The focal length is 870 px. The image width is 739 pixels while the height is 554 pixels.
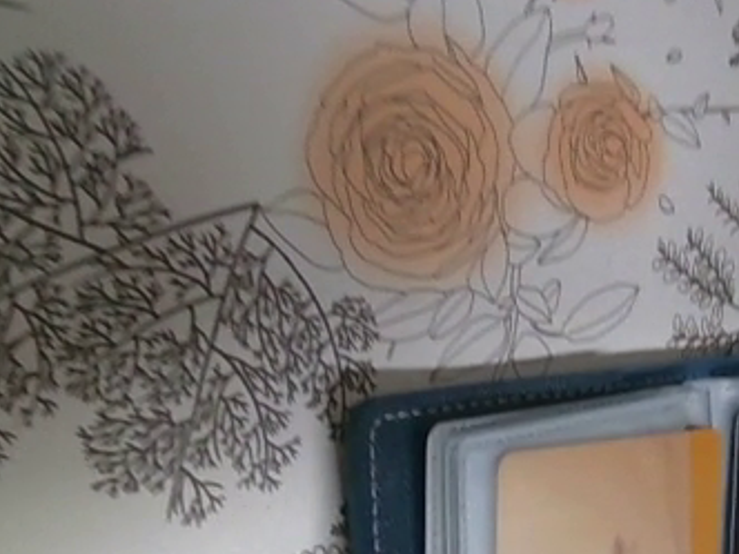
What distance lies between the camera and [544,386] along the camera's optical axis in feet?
0.513

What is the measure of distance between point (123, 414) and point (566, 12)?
10.6 centimetres

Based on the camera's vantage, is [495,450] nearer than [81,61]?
No

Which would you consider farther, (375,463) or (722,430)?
(722,430)

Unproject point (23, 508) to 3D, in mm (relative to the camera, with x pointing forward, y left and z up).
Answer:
(117, 47, -31)

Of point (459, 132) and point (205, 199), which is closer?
point (205, 199)

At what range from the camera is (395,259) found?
0.472 feet

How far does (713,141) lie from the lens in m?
0.180

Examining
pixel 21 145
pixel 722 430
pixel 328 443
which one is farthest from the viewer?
pixel 722 430

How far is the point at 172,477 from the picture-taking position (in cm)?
12.7

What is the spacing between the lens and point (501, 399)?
150 millimetres

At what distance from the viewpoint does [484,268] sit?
0.153 metres

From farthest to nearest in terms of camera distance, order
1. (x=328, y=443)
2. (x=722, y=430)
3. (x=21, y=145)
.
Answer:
(x=722, y=430) → (x=328, y=443) → (x=21, y=145)

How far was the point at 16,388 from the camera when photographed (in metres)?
0.116

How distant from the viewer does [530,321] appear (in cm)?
15.8

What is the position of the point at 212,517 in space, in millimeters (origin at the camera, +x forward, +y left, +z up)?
(130, 23, -36)

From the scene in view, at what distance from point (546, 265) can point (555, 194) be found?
0.013 m

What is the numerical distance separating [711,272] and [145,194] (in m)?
0.119

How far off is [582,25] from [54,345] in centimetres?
10.9

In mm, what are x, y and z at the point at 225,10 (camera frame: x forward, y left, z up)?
(130, 21, 39)

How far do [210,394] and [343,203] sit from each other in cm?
3.7

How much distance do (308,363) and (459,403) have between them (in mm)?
27

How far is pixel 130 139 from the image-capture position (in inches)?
4.86
